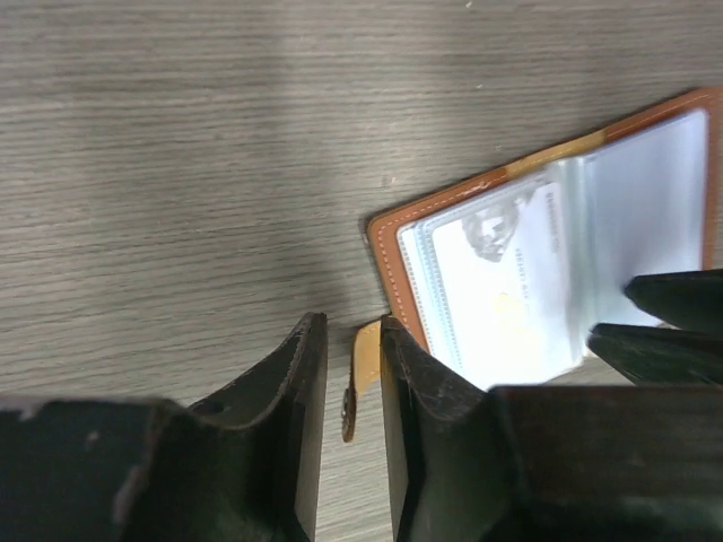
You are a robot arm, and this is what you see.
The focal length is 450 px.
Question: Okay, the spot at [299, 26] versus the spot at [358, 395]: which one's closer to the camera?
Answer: It looks like the spot at [299, 26] is nearer.

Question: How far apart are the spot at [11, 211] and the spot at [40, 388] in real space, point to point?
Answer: 59 mm or so.

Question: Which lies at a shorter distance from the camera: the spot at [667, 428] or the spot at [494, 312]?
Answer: The spot at [667, 428] is closest.

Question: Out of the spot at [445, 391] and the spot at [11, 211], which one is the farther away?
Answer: The spot at [11, 211] is the farther one.

